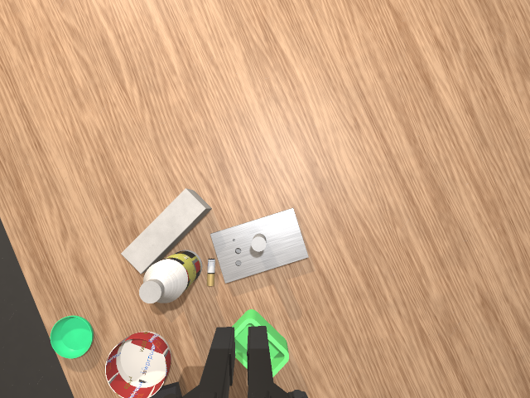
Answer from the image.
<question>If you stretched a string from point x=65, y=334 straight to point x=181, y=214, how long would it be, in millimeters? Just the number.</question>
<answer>337</answer>
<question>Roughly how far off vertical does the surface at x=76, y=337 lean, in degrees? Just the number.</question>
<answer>90</answer>
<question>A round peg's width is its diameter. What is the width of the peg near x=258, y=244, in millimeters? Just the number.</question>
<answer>25</answer>
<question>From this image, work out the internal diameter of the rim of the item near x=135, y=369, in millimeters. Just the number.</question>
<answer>107</answer>
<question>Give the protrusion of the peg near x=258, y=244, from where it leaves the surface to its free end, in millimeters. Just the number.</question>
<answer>66</answer>
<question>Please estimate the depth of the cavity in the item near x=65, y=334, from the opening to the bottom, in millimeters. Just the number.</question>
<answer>16</answer>
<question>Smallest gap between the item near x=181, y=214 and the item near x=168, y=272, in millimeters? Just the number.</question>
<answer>11</answer>
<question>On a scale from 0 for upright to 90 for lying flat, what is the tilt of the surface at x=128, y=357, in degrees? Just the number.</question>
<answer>90</answer>
